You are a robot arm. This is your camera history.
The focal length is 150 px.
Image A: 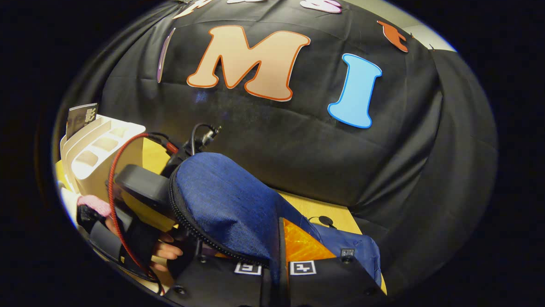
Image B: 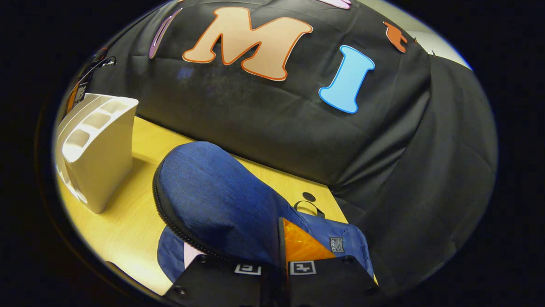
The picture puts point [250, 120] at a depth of 45.8 cm.
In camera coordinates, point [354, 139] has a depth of 47.8 cm.
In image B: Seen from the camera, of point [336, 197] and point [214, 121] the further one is point [336, 197].
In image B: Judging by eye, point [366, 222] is 59.2 cm from the camera.
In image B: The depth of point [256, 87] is 41.0 cm.
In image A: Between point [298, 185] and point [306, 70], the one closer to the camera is point [306, 70].
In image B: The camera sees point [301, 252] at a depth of 8.2 cm.
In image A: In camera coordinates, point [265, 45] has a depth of 34.4 cm.
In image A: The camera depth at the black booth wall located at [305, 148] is 43.7 cm.
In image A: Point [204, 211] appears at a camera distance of 9.3 cm.
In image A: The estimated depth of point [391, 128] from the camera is 37.4 cm.
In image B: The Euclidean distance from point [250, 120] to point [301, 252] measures 43.4 cm.
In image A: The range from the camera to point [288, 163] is 45.9 cm.
